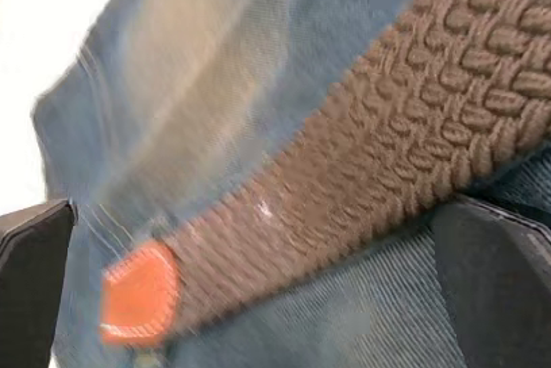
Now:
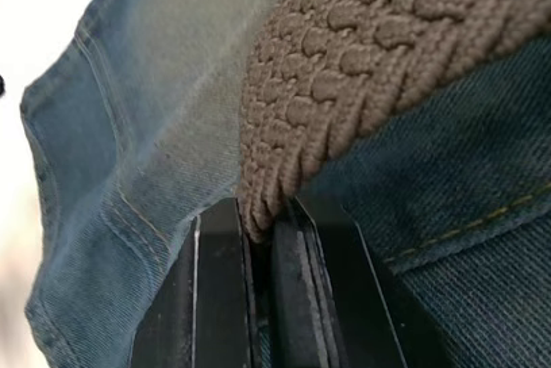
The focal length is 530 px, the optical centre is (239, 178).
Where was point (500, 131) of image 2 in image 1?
moved
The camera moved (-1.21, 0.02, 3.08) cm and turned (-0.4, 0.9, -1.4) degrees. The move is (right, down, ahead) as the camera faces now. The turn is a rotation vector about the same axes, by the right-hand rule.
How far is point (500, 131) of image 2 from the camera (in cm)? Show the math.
Same point in image 1: it moved, so can't triangulate
Estimated depth ≈ 8.9 cm
